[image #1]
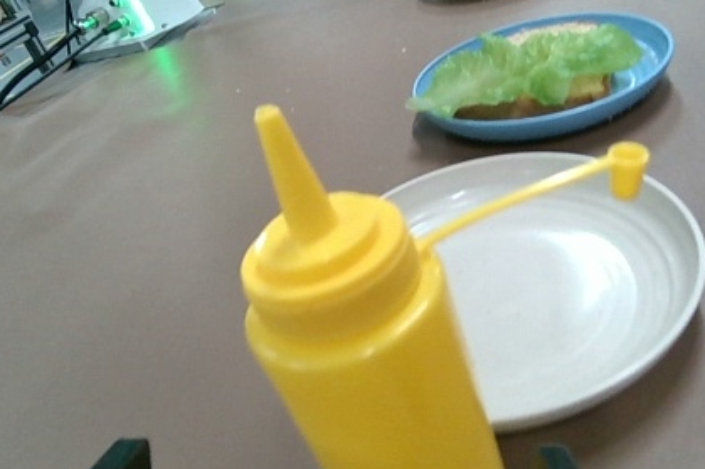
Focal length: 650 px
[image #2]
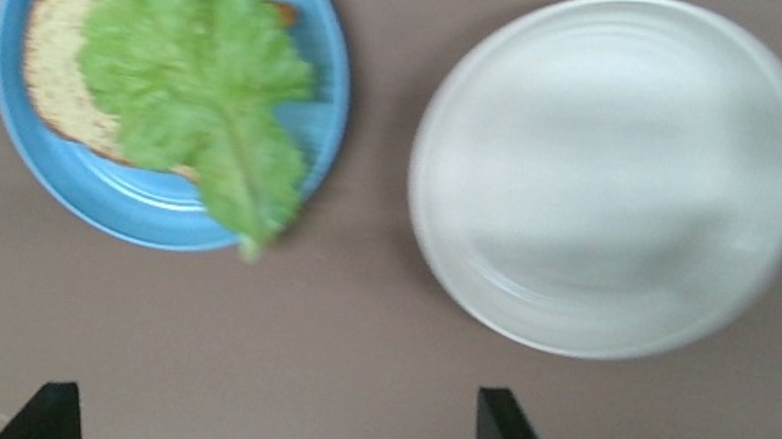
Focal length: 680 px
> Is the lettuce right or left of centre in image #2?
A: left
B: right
A
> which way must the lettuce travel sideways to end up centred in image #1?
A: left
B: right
A
